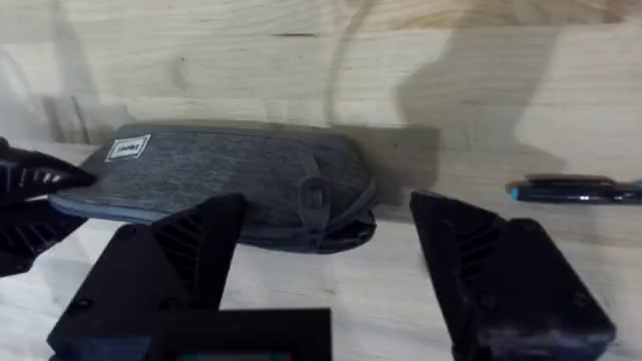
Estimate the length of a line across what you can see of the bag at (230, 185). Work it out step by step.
Physical size ≈ 19.6 cm
Opposite edges: (95, 175), (375, 196)
Size in the image = √((375 − 95)² + (196 − 175)²) = 281 px
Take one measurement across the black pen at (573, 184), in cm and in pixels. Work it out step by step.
Physical size ≈ 1.8 cm
Opposite edges: (573, 202), (574, 174)
Size in the image = √((574 − 573)² + (202 − 174)²) = 28 px
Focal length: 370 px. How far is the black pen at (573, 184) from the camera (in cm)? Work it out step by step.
Distance = focal length × physical size ÷ size in the image = 370 × 1.8 ÷ 28 = 23.8 cm
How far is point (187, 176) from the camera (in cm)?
23.4
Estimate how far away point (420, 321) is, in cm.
30.3
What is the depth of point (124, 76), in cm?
30.3
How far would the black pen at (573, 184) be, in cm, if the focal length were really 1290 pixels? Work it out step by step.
Distance = focal length × physical size ÷ size in the image = 1290 × 1.8 ÷ 28 = 82.9 cm
